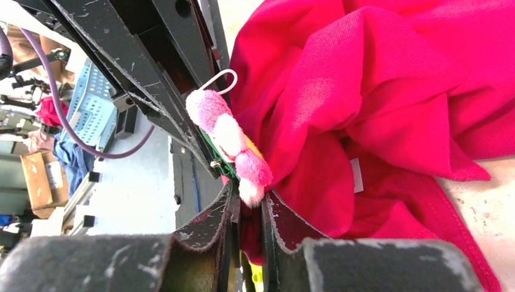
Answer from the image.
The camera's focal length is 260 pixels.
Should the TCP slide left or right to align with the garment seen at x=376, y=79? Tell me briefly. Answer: Looks like right.
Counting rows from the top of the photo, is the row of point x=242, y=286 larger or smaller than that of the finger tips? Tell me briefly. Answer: The row number is larger for point x=242, y=286.
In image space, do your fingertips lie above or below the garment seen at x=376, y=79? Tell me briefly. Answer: In the photo, the fingertips are below the garment seen at x=376, y=79.
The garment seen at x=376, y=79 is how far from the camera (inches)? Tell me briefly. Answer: Roughly 5.0 inches from the viewpoint.
